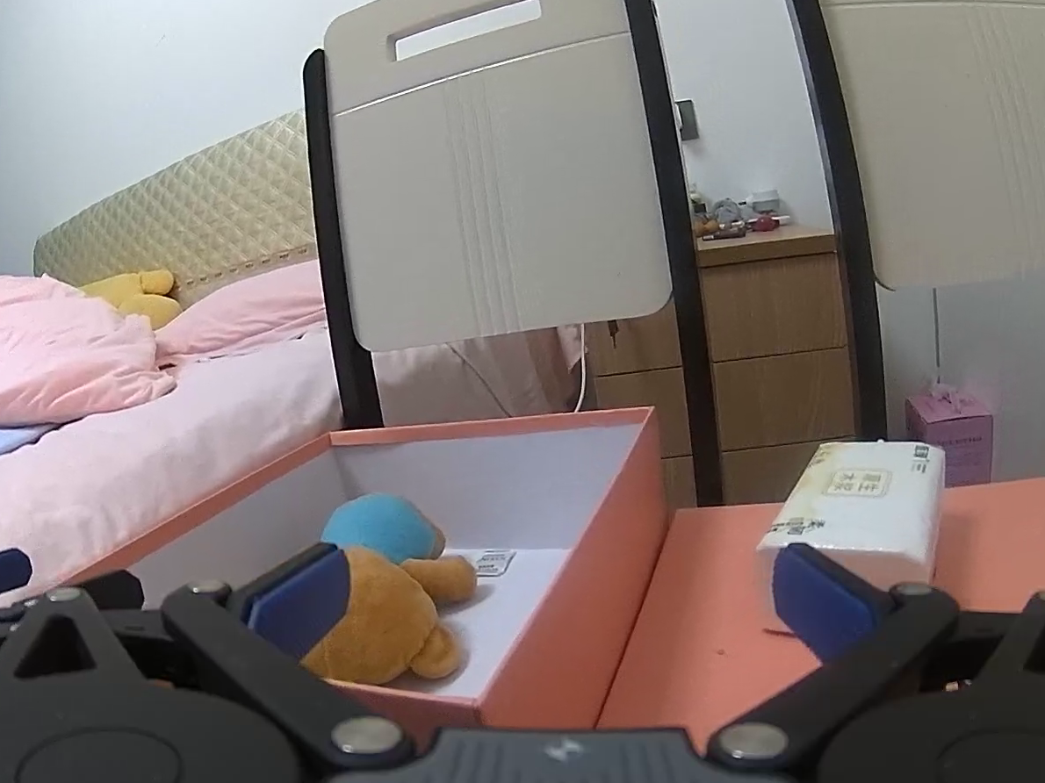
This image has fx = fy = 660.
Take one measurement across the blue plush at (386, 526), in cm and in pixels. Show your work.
Actual span ~ 9.1 cm
Edges: (333, 512), (444, 542)
Span in pixels = sqrt((444 - 333)**2 + (542 - 512)**2) = 115 px
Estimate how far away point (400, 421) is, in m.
0.692
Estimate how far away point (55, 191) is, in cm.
172.8
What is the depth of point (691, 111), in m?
1.275
